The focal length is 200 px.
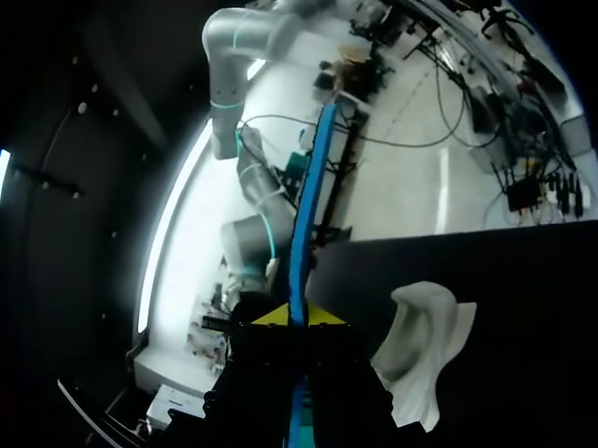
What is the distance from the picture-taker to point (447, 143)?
1138 mm

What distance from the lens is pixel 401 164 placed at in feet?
5.81

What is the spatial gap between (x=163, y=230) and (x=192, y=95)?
250.8cm

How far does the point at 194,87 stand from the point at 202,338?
14.846 feet

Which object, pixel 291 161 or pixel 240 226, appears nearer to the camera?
pixel 240 226

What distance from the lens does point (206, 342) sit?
273.0cm

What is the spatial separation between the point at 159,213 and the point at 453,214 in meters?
3.33

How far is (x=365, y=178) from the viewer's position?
98.12 inches

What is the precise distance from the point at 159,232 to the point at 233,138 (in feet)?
8.61

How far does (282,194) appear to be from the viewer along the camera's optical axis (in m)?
0.44

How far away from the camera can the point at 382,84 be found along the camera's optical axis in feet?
9.14

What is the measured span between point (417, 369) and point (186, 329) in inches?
145.32

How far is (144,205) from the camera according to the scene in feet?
8.25

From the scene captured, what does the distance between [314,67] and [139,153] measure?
13.116 feet

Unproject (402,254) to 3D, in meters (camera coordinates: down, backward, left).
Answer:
(0.053, -0.371, -0.213)

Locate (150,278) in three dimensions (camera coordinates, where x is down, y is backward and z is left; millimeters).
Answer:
(754, -2311, 2271)

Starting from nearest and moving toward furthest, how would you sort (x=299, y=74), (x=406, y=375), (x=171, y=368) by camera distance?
(x=406, y=375)
(x=171, y=368)
(x=299, y=74)

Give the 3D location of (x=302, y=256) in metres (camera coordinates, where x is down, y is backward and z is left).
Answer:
(0.013, -0.093, -0.001)

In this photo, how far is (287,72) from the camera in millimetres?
3312

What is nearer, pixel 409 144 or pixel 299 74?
pixel 409 144

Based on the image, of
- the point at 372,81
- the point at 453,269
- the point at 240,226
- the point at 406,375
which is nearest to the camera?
the point at 406,375

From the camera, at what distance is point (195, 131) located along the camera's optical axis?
2.75 meters

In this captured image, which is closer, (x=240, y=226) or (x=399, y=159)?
(x=240, y=226)
